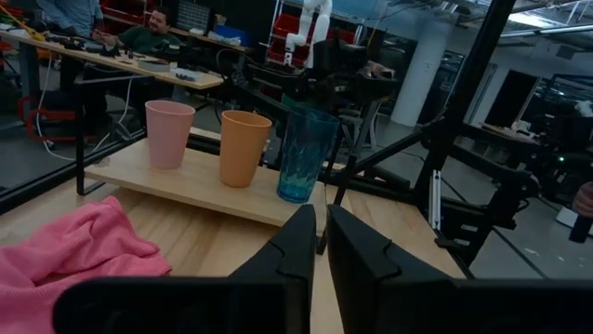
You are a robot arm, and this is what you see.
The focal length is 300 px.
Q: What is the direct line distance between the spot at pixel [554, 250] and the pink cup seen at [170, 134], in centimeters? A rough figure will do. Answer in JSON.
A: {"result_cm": 373}
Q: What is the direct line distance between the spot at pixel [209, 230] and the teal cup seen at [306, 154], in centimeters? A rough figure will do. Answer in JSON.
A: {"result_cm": 20}
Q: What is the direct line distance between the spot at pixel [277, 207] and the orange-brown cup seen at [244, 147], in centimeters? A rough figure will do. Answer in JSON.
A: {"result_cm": 11}
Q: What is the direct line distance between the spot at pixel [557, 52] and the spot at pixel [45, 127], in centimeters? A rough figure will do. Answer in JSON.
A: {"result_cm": 610}
